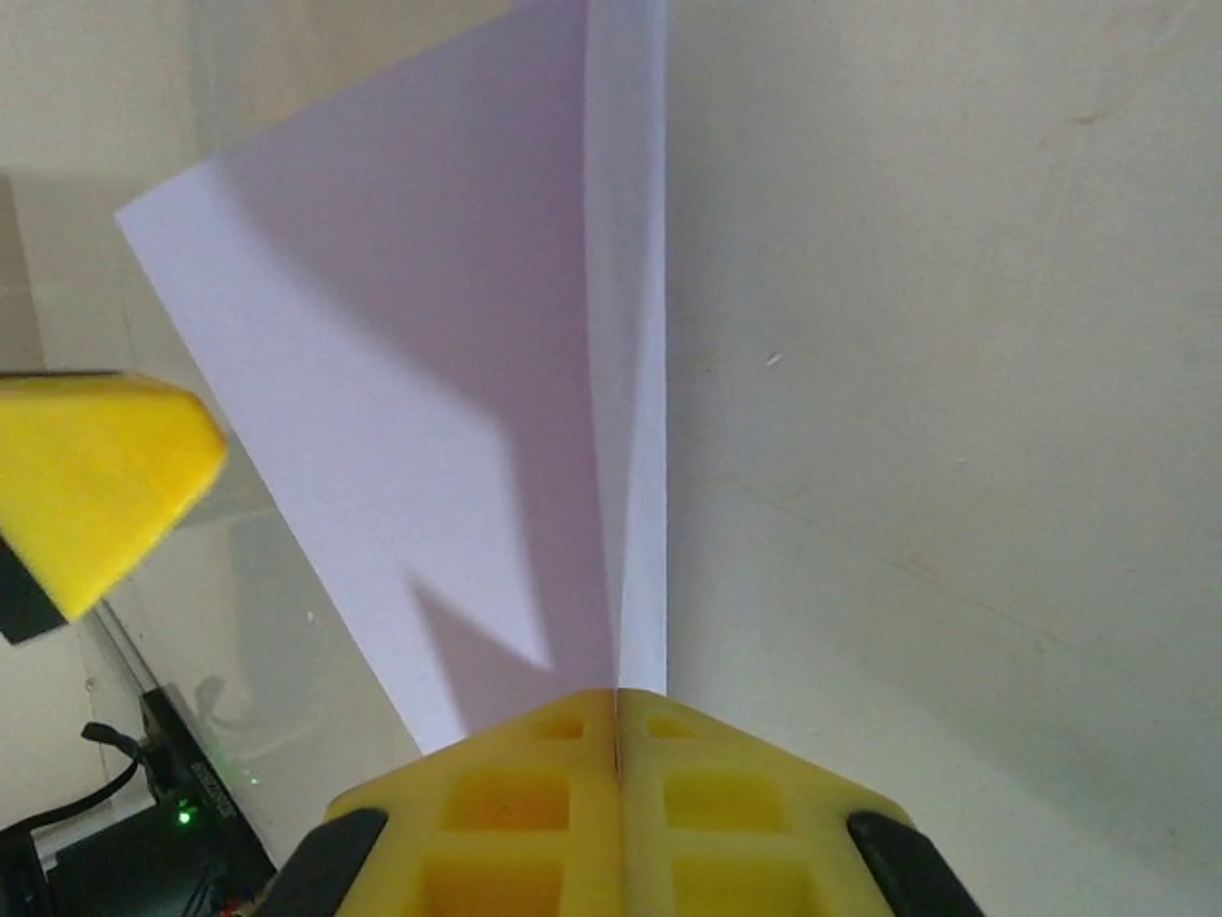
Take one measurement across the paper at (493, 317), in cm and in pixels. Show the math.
True size ≈ 12.6 cm
Edge pixels: (373, 79), (663, 652)
Size in the image = √((663 − 373)² + (652 − 79)²) = 642 px
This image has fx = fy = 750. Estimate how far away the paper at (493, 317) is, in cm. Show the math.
Distance = focal length × true size ÷ size in the image = 750 × 12.6 ÷ 642 = 14.7 cm
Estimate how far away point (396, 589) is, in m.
0.187
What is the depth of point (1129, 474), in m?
0.075
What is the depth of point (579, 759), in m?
0.072
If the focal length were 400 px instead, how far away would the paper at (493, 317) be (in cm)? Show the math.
Distance = focal length × true size ÷ size in the image = 400 × 12.6 ÷ 642 = 7.9 cm
